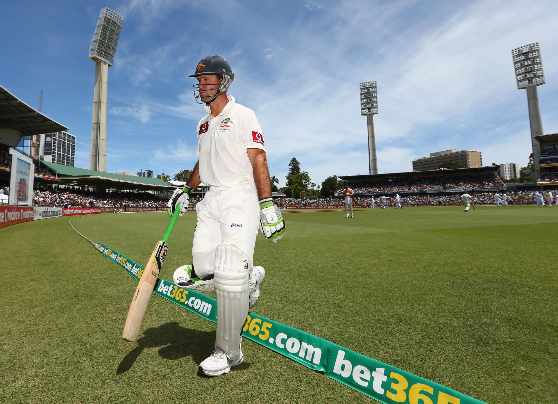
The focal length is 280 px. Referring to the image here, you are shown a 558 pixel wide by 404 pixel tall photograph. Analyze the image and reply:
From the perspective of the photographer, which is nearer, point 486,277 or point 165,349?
point 165,349

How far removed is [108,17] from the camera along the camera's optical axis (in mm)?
58875

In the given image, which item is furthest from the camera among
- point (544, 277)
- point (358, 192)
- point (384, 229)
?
point (358, 192)

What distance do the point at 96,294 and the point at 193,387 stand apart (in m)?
2.76

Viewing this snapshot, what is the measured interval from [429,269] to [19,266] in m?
7.80

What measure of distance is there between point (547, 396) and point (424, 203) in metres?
60.2

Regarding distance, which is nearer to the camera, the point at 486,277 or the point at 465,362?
the point at 465,362

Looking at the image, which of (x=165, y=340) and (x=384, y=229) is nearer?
(x=165, y=340)

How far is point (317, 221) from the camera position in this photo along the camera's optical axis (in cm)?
1709

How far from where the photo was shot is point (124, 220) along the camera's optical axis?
68.7ft

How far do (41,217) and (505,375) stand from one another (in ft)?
100

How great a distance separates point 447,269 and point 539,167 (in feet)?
256

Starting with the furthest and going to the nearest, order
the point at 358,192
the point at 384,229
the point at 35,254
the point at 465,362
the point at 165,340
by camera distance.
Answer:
the point at 358,192
the point at 384,229
the point at 35,254
the point at 165,340
the point at 465,362

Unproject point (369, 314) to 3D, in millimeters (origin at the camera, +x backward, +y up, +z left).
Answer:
(-3004, -1209, -973)

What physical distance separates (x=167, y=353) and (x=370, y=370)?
1613 millimetres

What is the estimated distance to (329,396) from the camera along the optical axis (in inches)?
68.4

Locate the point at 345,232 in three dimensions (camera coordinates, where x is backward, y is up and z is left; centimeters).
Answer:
(-1065, -116, -255)

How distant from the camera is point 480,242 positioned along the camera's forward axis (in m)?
7.54

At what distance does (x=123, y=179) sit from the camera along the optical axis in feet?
180

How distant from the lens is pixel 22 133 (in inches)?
1396

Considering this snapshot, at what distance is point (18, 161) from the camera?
17547 millimetres

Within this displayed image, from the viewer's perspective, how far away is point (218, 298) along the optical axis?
2152mm

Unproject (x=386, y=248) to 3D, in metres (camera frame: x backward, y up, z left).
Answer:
(-6.86, -1.15, -2.65)
